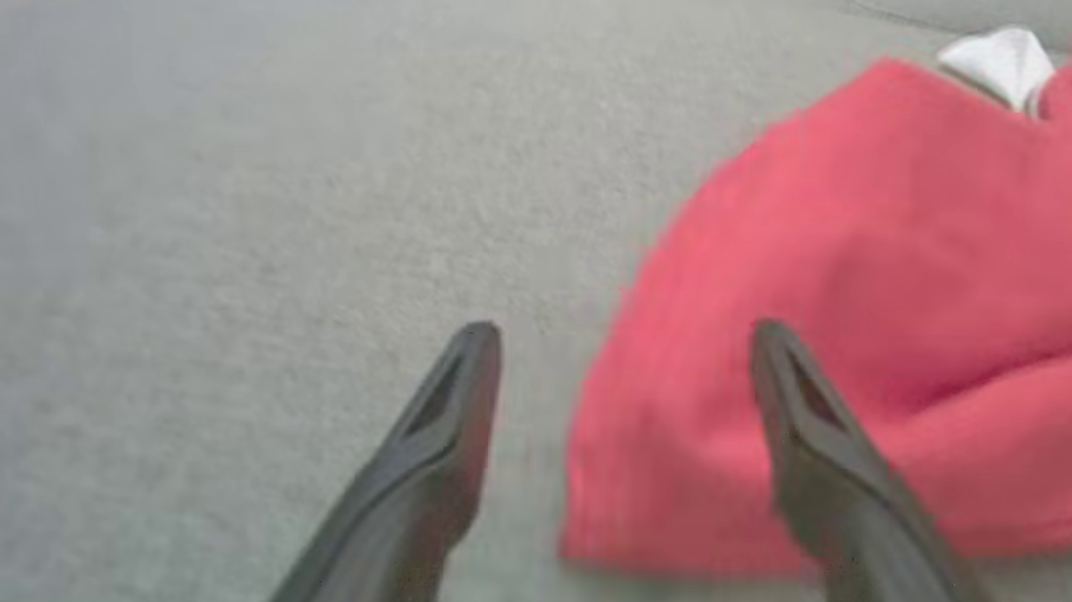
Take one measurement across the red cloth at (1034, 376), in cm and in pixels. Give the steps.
Real span ≈ 10.4 cm
Edges: (1015, 116), (1048, 551)
Apparent span = √((1048 − 1015)² + (551 − 116)²) = 436 px
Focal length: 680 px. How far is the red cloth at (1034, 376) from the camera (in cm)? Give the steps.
Depth = focal length × real span / apparent span = 680 × 10.4 / 436 = 16.2 cm
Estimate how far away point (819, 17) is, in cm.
36.2
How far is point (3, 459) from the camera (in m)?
0.13
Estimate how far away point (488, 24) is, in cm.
30.0
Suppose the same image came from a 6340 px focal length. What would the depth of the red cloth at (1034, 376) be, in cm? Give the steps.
Depth = focal length × real span / apparent span = 6340 × 10.4 / 436 = 151.2 cm
